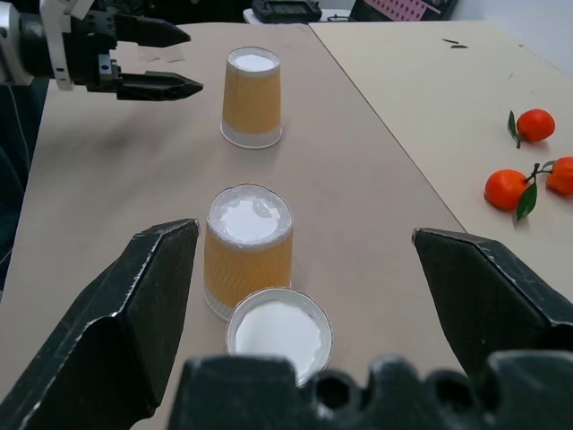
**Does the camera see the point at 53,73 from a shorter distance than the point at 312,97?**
yes

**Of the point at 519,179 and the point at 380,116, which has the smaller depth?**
the point at 519,179

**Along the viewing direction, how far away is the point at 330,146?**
418 mm

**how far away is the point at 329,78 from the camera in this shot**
532 mm

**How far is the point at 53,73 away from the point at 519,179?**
451 mm

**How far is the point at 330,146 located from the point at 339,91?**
133 mm

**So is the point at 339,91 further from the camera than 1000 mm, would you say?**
no

